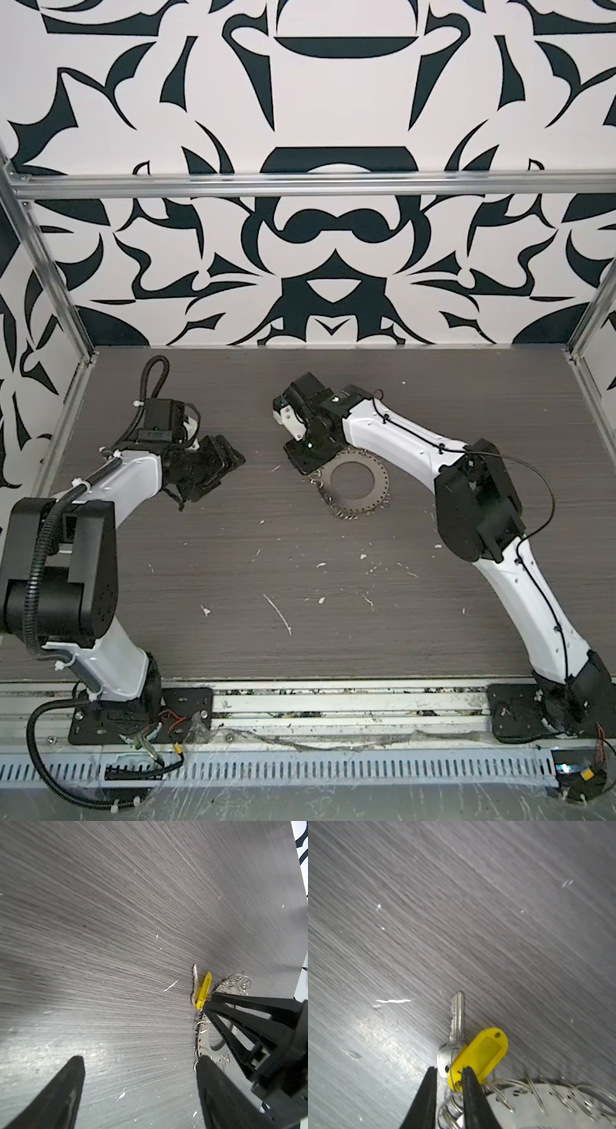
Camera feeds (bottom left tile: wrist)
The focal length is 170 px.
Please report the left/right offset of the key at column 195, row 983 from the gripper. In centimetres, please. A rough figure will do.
8 centimetres right
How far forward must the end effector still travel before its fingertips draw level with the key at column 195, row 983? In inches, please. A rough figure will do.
5 inches
